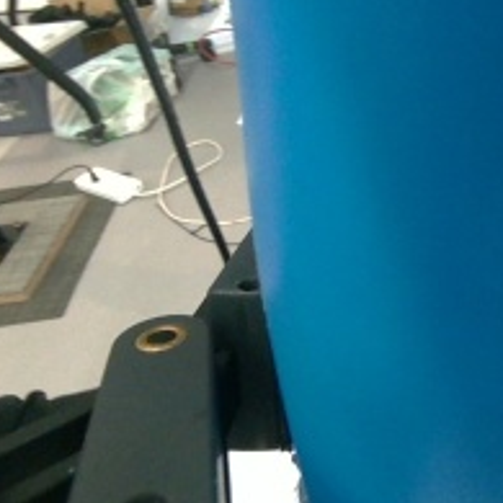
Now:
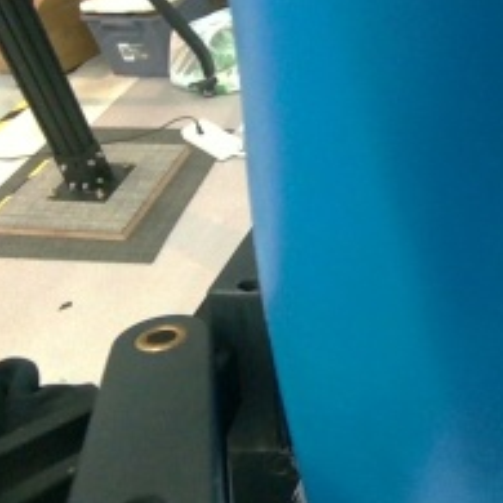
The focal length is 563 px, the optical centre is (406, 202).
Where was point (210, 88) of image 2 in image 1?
[99, 136]
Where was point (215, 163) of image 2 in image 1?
[116, 208]
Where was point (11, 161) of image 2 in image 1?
out of view
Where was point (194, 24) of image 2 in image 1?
[72, 73]
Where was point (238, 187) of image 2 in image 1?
[143, 226]
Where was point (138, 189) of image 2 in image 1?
[34, 246]
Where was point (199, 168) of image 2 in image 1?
[100, 215]
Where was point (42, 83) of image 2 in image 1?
out of view
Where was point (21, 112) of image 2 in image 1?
out of view
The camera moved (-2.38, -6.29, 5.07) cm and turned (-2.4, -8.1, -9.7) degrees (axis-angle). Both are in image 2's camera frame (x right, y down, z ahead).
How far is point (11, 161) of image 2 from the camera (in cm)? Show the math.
Same point in image 1: out of view, so can't triangulate
Depth by eye ≈ 184.1 cm
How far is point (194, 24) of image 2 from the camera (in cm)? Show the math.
Same point in image 1: (72, 73)
Lens distortion: small
Without the rotation = (72, 73) rotated by (2.4, 8.1, 9.7) degrees = (195, 12)
Disparity in y = 12 - 24 = -12 px
Pixels from centre = 12 - 202 = -190 px
Depth = (focal length * move down - pixels from centre * move ahead) / disparity = (563 * (-6.29) - (-190) * 5.07) / (-12) = (-3541.27 - (-963.3)) / (-12) = -2577.97 / (-12) = 214.8 cm
